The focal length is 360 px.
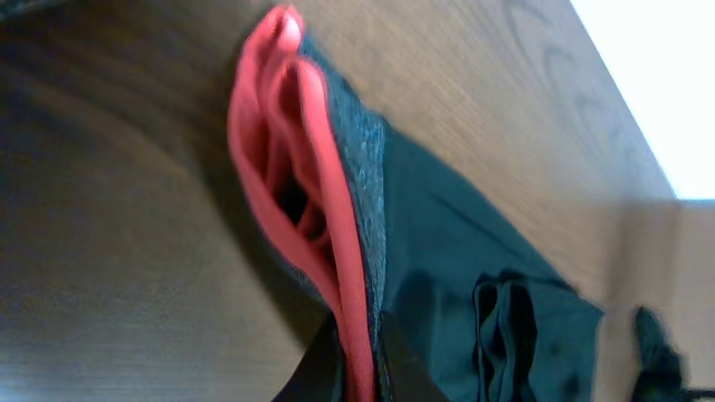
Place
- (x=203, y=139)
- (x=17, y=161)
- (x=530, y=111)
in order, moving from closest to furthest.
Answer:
(x=17, y=161)
(x=203, y=139)
(x=530, y=111)

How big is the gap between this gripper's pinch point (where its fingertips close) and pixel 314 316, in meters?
0.112

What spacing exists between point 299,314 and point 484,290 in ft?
0.588

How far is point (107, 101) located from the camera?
0.138 meters

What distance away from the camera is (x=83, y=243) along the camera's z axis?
0.134 m

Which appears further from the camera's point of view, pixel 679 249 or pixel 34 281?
pixel 679 249

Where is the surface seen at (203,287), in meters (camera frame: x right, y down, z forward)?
(-0.070, 0.039, 0.162)

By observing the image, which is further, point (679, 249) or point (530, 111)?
point (679, 249)

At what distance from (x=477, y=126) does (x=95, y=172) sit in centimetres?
26.4

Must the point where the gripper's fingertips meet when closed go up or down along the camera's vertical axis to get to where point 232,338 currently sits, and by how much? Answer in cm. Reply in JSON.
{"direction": "down", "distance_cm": 3.2}

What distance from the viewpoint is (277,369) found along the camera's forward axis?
0.186m

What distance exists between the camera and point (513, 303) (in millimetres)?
341

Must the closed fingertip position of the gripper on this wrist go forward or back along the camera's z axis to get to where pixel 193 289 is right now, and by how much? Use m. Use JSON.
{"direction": "forward", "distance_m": 0.064}

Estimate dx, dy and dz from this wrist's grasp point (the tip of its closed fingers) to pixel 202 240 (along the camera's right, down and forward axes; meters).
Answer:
(-0.070, -0.016, 0.067)

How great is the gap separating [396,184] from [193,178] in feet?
0.416

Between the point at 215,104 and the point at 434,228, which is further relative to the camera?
the point at 434,228

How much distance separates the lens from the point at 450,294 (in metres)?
0.279

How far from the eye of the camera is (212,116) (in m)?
0.164

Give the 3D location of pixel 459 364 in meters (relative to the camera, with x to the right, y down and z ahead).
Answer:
(0.079, 0.130, 0.289)

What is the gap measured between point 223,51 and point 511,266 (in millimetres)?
296

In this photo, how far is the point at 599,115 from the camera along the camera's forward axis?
19.58 inches

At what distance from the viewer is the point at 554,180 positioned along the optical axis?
403mm

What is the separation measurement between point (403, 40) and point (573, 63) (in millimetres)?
304

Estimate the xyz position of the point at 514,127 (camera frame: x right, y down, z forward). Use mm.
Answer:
(146, -70, 343)

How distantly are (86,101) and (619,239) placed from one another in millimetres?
677

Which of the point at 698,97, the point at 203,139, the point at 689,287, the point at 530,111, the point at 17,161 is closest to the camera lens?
the point at 17,161

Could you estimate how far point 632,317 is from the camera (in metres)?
0.621
